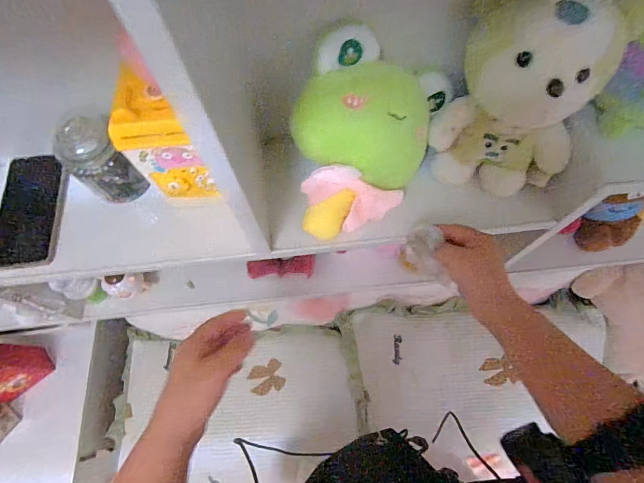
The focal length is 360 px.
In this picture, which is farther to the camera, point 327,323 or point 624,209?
point 327,323

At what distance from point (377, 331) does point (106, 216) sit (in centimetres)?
74.5

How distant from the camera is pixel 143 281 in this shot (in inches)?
27.64

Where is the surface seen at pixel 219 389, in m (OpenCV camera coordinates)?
(-0.089, 0.128, 0.314)

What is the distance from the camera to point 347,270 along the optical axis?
0.964m

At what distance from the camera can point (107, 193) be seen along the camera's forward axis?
0.493 meters

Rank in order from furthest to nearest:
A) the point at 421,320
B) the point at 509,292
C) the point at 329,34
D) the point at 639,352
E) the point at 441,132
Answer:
the point at 639,352 > the point at 421,320 > the point at 441,132 > the point at 329,34 > the point at 509,292

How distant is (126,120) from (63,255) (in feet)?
1.086

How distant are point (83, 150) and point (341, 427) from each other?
964 mm

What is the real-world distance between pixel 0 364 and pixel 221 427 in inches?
22.27

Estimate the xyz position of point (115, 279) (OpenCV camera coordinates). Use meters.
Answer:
(-0.370, 0.068, 0.656)

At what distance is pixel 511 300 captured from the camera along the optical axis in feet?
1.111

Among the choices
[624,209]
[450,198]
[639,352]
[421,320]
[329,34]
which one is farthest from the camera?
[639,352]

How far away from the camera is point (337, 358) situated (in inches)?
42.71

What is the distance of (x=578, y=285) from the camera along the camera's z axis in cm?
96.7

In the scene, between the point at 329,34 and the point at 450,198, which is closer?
the point at 329,34

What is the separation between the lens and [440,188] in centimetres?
50.9

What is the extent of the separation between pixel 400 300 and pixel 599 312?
1.815ft

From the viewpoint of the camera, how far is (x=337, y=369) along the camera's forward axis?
1.081 metres

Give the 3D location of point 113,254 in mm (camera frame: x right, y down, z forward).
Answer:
(-350, 23, 616)

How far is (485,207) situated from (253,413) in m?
0.892

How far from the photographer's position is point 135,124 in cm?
36.1
